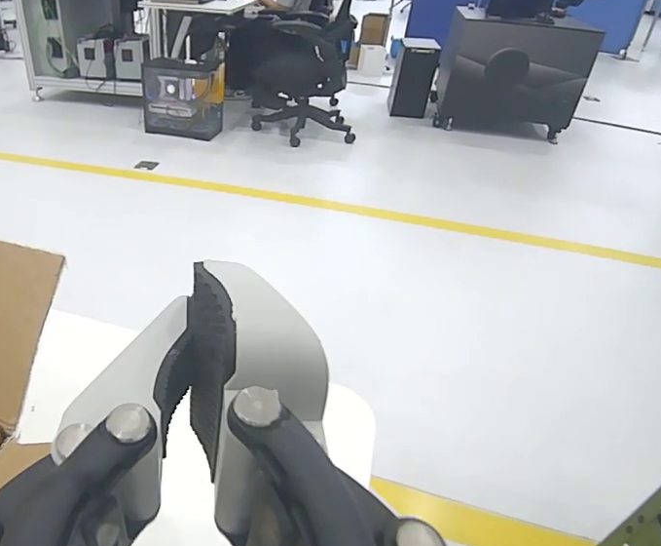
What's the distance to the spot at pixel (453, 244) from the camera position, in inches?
Close to 84.4 in.

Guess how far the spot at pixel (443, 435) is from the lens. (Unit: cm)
Looks like 129.9 cm.

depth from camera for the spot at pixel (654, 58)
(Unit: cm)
Roughly 589.3 cm from the viewpoint.

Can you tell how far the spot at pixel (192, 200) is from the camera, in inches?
Close to 85.4 in.

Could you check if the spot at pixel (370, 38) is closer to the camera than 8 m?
yes

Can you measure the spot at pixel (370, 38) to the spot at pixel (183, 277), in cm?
About 357.2 cm.

